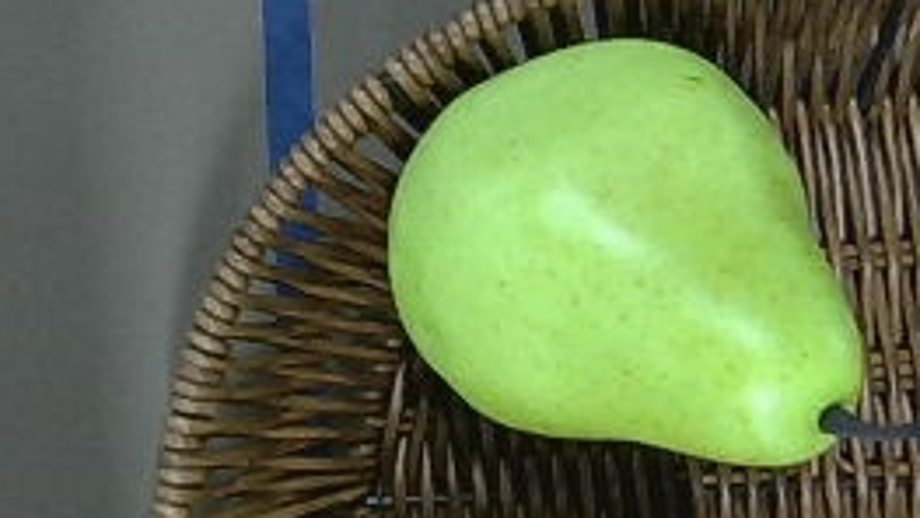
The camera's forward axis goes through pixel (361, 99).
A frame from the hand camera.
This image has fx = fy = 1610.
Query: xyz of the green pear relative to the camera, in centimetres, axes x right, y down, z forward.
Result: [4.4, 3.0, 28.0]
